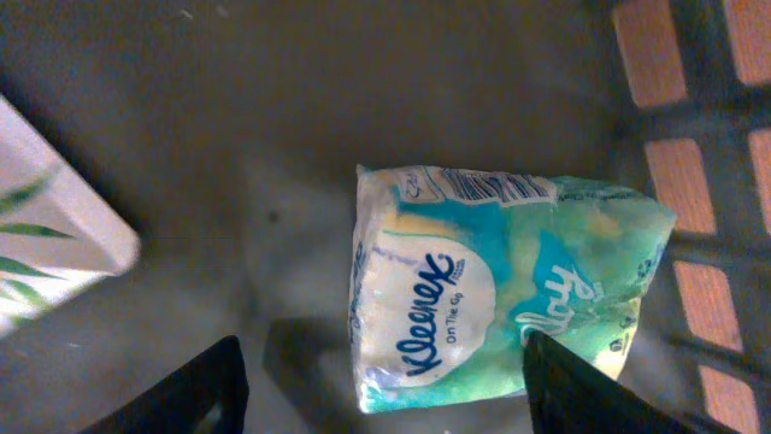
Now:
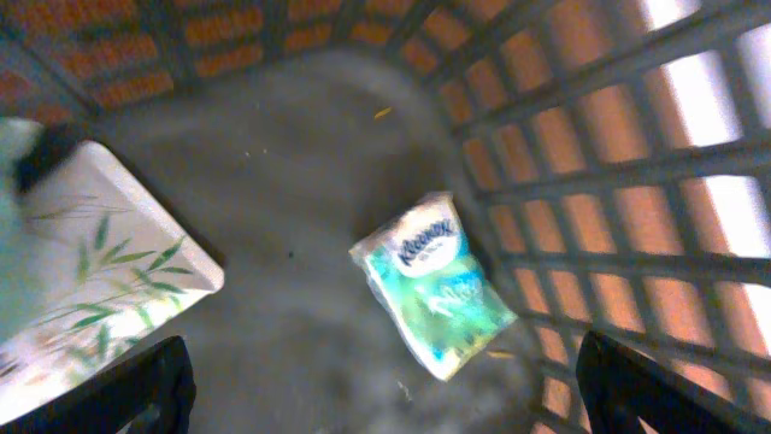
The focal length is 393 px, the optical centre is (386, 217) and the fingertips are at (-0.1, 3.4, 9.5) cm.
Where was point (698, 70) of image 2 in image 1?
out of view
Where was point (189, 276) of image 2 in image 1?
[64, 243]
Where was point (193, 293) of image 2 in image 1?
[66, 275]
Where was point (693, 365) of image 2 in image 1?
out of view
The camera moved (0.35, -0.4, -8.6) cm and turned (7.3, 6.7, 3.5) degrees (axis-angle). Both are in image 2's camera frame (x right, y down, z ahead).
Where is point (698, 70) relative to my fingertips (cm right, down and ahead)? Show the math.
Match in image 1: out of view, so can't triangulate
Depth ~ 10.2 cm
Right of the camera = (x - centre x) * depth / focal length = (698 - 386) * 10.2 / 393 = 8.1 cm
Down from the camera = (y - centre y) * depth / focal length = (70 - 217) * 10.2 / 393 = -3.8 cm
Offset = (right, down, depth) - fingertips = (8.1, -3.8, 10.2) - (-0.1, 3.4, 9.5) = (8.2, -7.2, 0.7) cm
If I closed now, would that point be between the fingertips? no
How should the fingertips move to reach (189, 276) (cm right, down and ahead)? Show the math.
Match in image 1: (64, 243)
Lens distortion: small
Without the rotation = (64, 243) rotated by (-7.3, -6.7, -3.5) degrees = (-26, 324)
Shift in x = -26 - 189 = -215 px
Pixels from centre = -26 - 386 = -412 px
Depth = (focal length * move right - pixels from centre * move ahead) / shift = (393 * 0.35 - (-412) * (-8.6)) / (-215) = (137.55 - 3543.2) / (-215) = -3405.65 / (-215) = 15.8 cm
Right of the camera = (x - centre x) * depth / focal length = (189 - 386) * 15.8 / 393 = -7.9 cm
Down from the camera = (y - centre y) * depth / focal length = (276 - 217) * 15.8 / 393 = 2.4 cm
Offset = (right, down, depth) - fingertips = (-7.9, 2.4, 15.8) - (-0.1, 3.4, 9.5) = (-7.8, -1.0, 6.3) cm
If I closed now, would that point be between the fingertips? no
